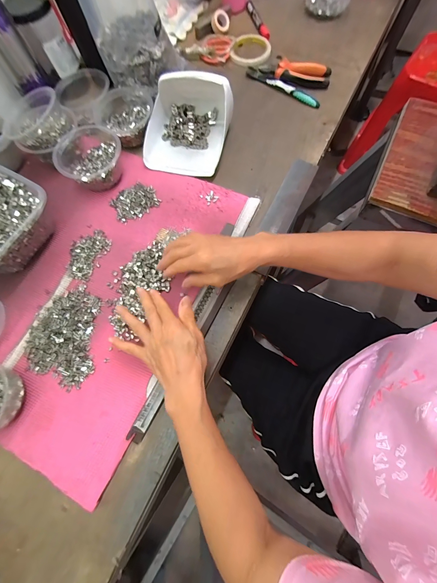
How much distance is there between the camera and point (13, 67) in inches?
19.46

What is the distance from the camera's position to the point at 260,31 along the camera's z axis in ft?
2.08

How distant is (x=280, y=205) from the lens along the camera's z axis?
47.7 cm

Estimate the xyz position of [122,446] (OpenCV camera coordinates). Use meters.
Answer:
(-0.131, 0.211, 0.358)

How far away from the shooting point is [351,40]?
60.7 cm

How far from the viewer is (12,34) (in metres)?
0.46

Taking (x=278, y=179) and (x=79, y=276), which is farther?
(x=278, y=179)

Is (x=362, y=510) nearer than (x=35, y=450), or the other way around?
(x=362, y=510)

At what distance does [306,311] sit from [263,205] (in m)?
0.25

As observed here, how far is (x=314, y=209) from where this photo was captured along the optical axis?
104.4 cm

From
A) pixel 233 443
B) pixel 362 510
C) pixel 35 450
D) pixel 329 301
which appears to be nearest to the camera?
pixel 362 510

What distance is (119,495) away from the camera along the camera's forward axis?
1.154 feet

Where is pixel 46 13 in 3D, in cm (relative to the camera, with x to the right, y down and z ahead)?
(-32.2, -51.8, 49.0)

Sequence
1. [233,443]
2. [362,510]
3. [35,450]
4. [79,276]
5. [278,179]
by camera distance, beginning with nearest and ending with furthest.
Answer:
[362,510] < [35,450] < [79,276] < [278,179] < [233,443]

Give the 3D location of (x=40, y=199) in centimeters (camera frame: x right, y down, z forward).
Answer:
(-28.6, -14.8, 42.3)

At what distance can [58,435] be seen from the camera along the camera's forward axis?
0.37 metres

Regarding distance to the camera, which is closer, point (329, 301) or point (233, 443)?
point (329, 301)

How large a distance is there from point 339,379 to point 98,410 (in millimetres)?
382

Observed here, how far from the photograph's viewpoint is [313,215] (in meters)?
1.07

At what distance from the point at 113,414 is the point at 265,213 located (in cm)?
40.7

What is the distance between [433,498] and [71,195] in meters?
0.63

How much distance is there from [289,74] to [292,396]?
69.0 centimetres

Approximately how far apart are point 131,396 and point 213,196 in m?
0.36
